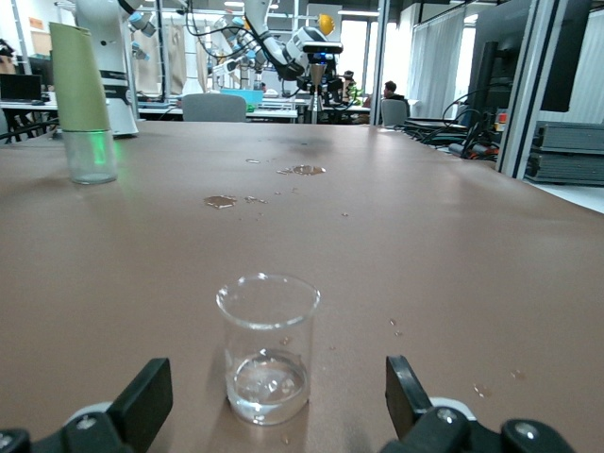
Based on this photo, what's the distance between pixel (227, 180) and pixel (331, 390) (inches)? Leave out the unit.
19.8

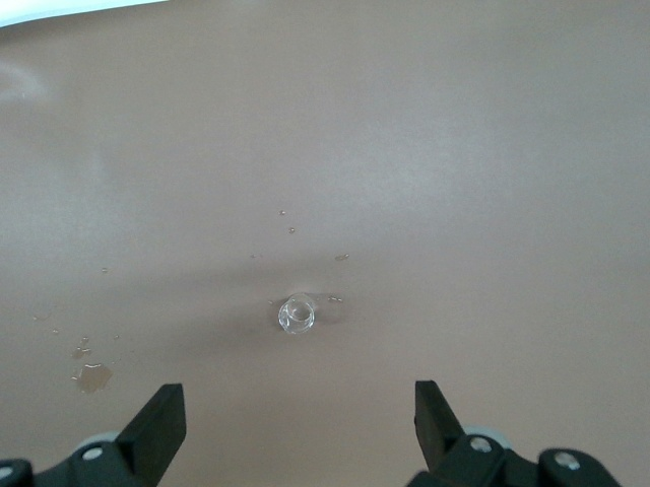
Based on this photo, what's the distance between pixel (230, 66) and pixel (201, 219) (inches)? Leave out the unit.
9.3

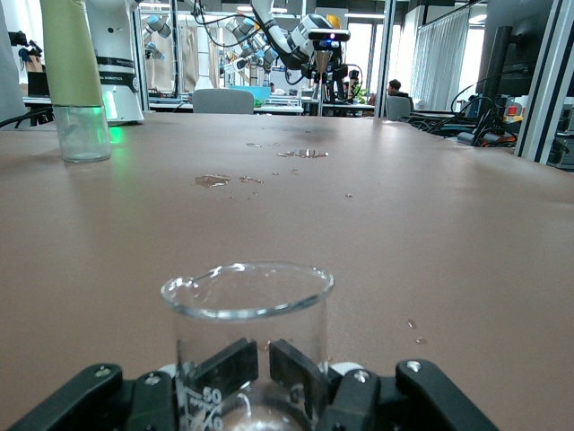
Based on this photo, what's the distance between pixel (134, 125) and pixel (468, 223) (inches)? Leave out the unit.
40.6

